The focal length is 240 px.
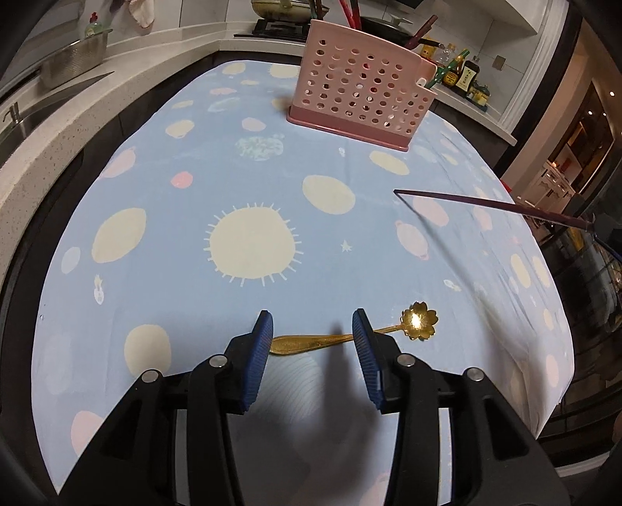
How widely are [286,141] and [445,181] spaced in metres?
0.23

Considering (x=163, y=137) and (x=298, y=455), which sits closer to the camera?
(x=298, y=455)

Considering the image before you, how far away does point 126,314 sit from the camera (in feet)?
0.36

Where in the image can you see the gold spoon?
[350, 335]

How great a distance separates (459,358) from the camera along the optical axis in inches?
5.71

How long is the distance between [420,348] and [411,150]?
11.66 inches

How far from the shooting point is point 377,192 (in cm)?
23.0

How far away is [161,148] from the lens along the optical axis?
19.1 centimetres

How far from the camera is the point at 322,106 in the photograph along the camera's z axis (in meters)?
0.26

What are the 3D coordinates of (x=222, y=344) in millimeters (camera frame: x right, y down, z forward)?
(-50, 51, 120)

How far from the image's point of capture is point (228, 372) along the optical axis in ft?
0.24

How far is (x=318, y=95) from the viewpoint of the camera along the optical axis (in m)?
0.25

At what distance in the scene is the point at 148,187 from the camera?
0.535 ft

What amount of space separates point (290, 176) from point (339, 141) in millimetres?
107

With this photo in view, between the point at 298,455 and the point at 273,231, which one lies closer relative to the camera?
the point at 298,455

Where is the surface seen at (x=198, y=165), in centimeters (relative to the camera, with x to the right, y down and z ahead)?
(-10.2, -7.9, 19.0)

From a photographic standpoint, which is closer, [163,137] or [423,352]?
[423,352]
